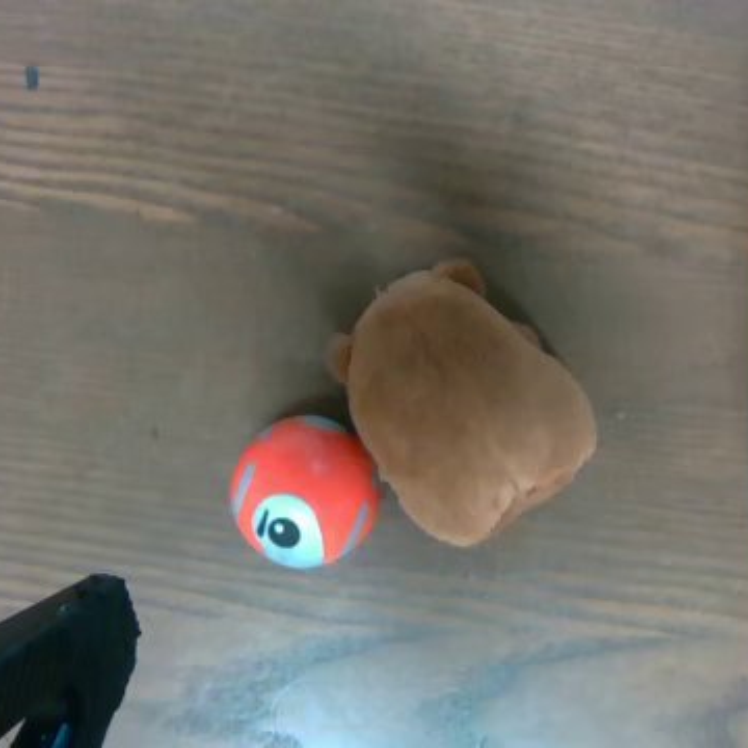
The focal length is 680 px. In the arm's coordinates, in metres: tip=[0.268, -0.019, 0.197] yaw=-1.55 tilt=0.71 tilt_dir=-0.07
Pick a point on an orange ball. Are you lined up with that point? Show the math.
Orange ball: pixel (302, 481)
Where the gripper would land, going straight down: (404, 569)
Offset right in the image ≈ -0.039 m
Offset up in the image ≈ 0.032 m
Image right, in the arm's axes = (cos(yaw), sin(yaw)) = (cos(-1.55), sin(-1.55)) = (0.021, -1.000)
Image up, in the arm's axes = (-sin(yaw), cos(yaw)) = (1.000, 0.021)
Move = offset right × image right + offset up × image up = -0.039 × (0.021, -1.000) + 0.032 × (1.000, 0.021) = (0.031, 0.040) m
Target = tip + move = (0.268, -0.019) + (0.031, 0.040) = (0.299, 0.021) m
Length of the move = √(0.031² + 0.040²) = 0.051 m
Lined up (within 0.02 m)? 0.051 ≥ 0.02, so no
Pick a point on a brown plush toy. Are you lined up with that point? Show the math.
Brown plush toy: pixel (472, 416)
Where the gripper would land, going straight down: (404, 569)
Offset right in the image ≈ 0.020 m
Offset up in the image ≈ 0.052 m
Image right, in the arm's axes = (cos(yaw), sin(yaw)) = (cos(-1.55), sin(-1.55)) = (0.021, -1.000)
Image up, in the arm's axes = (-sin(yaw), cos(yaw)) = (1.000, 0.021)
Move = offset right × image right + offset up × image up = 0.020 × (0.021, -1.000) + 0.052 × (1.000, 0.021) = (0.052, -0.019) m
Target = tip + move = (0.268, -0.019) + (0.052, -0.019) = (0.320, -0.038) m
Length of the move = √(0.052² + (-0.019)²) = 0.055 m
Lined up (within 0.02 m)? 0.055 ≥ 0.02, so no
